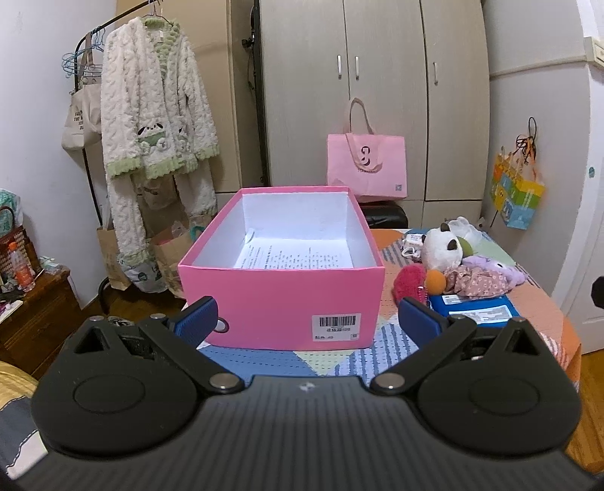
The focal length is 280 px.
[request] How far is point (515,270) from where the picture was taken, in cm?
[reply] around 35.6cm
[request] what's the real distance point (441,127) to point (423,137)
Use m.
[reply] around 0.103m
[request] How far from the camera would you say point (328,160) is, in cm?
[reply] around 106.9cm
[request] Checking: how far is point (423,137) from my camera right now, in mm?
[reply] around 1109mm
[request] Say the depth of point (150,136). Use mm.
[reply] around 831mm
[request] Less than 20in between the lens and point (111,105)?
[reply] no
